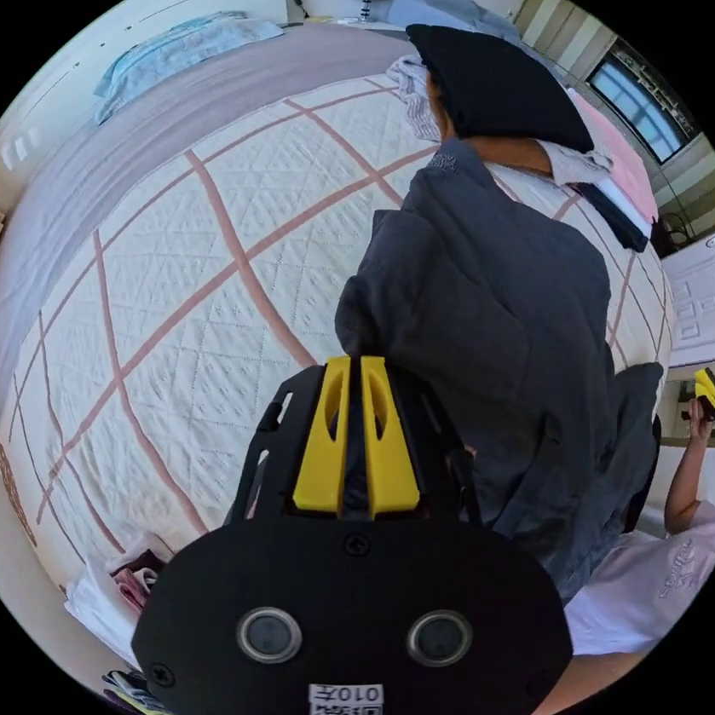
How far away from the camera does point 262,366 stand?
0.682 ft

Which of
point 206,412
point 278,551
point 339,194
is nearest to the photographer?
point 278,551

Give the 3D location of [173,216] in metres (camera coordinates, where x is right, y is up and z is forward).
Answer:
(-0.231, 0.182, 0.216)

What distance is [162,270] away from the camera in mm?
207

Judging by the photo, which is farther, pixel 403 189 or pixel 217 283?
pixel 403 189

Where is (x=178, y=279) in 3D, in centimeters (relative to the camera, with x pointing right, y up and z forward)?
(-19.4, 8.7, 20.8)

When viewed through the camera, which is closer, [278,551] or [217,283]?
[278,551]

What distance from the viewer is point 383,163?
0.839 feet

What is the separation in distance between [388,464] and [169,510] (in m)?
0.269

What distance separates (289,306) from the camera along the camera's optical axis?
218 mm

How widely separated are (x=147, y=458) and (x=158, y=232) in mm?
270

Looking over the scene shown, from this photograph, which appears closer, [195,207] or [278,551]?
[278,551]

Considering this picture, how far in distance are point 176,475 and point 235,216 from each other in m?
0.287

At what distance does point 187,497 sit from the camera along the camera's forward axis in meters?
0.180

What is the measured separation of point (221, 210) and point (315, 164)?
0.132m

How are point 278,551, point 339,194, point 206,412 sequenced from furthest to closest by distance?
point 339,194, point 206,412, point 278,551

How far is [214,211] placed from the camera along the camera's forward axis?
8.74 inches

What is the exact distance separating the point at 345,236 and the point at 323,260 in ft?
0.123

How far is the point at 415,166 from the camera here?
260 millimetres

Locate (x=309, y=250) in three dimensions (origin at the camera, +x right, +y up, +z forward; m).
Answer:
(-0.048, 0.109, 0.227)

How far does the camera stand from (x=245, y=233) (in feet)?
0.730

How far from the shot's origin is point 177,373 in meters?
0.197

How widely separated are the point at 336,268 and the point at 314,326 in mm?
63
